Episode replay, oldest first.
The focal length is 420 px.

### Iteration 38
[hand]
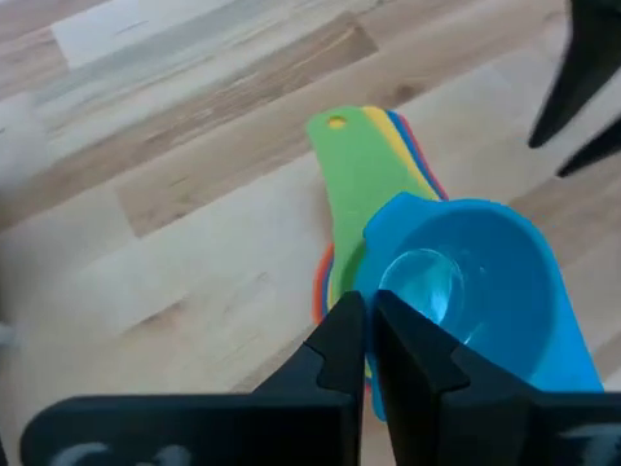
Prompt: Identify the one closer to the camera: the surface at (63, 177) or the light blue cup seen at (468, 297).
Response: the light blue cup seen at (468, 297)

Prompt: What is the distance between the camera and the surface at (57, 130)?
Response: 300 millimeters

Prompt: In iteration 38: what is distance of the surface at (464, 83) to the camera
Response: 272 millimeters

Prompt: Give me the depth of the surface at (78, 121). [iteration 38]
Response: 300 millimeters


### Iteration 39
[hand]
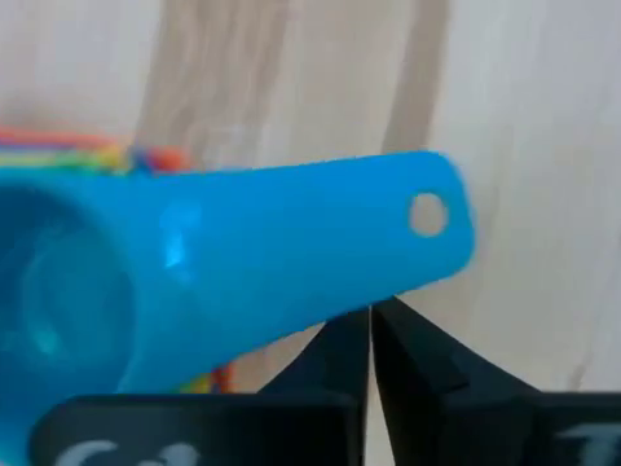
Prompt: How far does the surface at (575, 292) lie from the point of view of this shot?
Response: 145 millimeters

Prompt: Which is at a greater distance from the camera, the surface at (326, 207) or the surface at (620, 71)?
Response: the surface at (620, 71)


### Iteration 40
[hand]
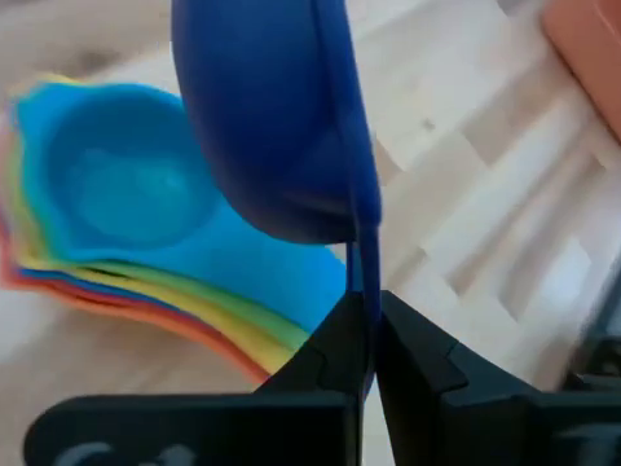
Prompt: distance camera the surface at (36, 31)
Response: 208 millimeters

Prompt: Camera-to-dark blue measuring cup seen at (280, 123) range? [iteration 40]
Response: 76 millimeters


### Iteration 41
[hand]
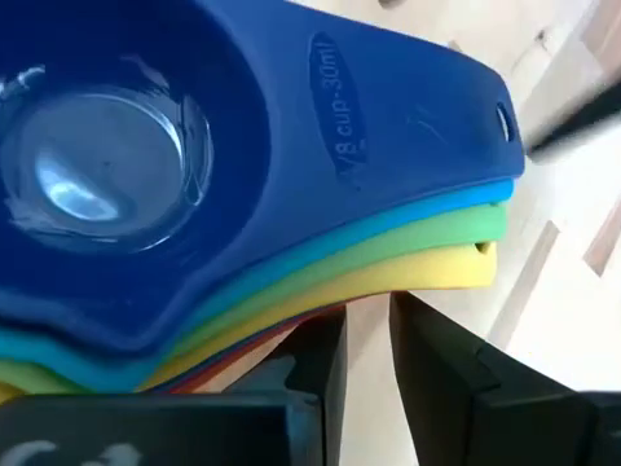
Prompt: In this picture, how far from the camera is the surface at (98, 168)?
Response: 101 millimeters

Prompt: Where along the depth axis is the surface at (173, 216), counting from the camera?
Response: 101 millimeters

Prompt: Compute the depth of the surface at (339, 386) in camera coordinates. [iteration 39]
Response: 60 millimeters

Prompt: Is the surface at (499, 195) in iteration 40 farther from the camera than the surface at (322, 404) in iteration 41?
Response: yes

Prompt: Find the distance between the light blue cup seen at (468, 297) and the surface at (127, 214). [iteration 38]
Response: 220 millimeters

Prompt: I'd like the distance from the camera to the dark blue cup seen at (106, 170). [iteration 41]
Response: 102 millimeters

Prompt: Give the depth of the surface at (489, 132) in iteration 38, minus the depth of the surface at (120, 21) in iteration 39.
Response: 99 millimeters

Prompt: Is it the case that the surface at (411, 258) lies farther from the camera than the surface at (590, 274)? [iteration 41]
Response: no

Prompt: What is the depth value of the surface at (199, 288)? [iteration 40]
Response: 145 millimeters

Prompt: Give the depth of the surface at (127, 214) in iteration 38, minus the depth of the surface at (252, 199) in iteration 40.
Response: 182 millimeters

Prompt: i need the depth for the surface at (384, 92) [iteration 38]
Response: 277 millimeters

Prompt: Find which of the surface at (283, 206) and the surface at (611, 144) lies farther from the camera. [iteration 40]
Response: the surface at (611, 144)

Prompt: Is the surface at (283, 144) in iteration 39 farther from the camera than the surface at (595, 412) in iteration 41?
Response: yes

